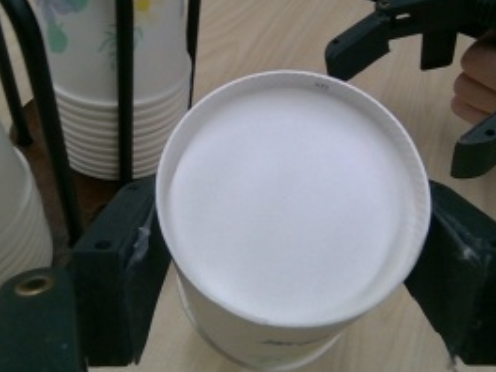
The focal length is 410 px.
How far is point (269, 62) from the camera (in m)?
0.341
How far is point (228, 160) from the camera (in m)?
0.083
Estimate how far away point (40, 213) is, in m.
0.158
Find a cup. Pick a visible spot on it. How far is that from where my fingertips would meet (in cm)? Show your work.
Where the fingertips would meet: at (279, 201), depth: about 11.2 cm
Cup: at (294, 192), depth: about 8.1 cm
Forward = object depth - fingertip depth = 8.1 - 11.2 = -3.1 cm
Right of the fingertips: about 0.0 cm
Down from the fingertips: about -0.4 cm
Total distance = sqrt(forward^2 + right^2 + down^2) = sqrt((-3.1)^2 + 0.0^2 + (-0.4)^2) = 3.1 cm
